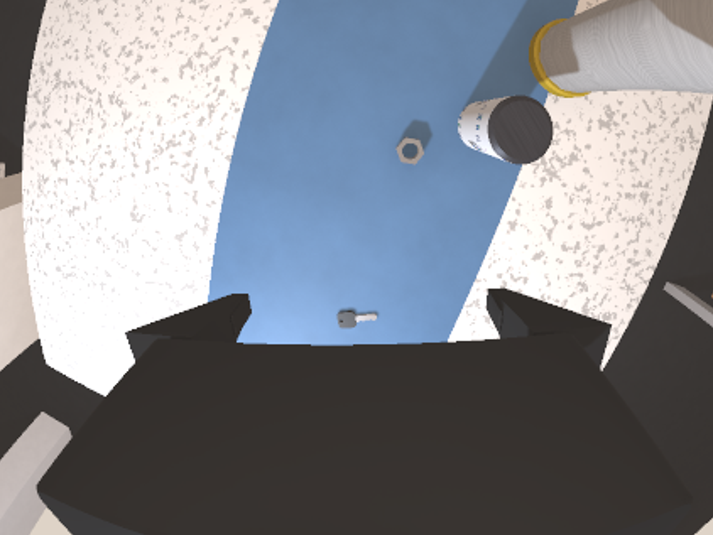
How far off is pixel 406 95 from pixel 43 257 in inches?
23.95

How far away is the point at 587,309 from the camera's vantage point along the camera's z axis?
44.0 cm

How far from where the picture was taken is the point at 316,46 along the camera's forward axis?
35.0 centimetres

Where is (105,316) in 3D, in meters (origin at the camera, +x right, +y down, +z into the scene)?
(-0.397, 0.081, 0.508)

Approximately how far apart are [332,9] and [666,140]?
1.424 feet

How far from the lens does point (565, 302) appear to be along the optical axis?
43.8cm

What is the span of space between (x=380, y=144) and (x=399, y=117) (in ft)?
0.115

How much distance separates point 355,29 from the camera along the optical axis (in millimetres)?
340

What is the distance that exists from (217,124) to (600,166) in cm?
44.8

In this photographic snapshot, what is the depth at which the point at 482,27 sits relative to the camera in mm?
326

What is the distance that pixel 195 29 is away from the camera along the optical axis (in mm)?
348

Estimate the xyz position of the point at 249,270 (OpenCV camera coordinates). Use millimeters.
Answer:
(-132, 5, 454)

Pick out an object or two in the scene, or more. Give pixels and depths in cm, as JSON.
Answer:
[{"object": "nut", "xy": [413, 159], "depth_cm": 37.5}, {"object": "key", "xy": [352, 318], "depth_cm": 46.2}, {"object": "can", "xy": [507, 129], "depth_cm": 24.5}]

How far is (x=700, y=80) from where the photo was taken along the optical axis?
0.124m

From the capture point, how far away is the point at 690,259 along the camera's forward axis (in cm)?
118.8
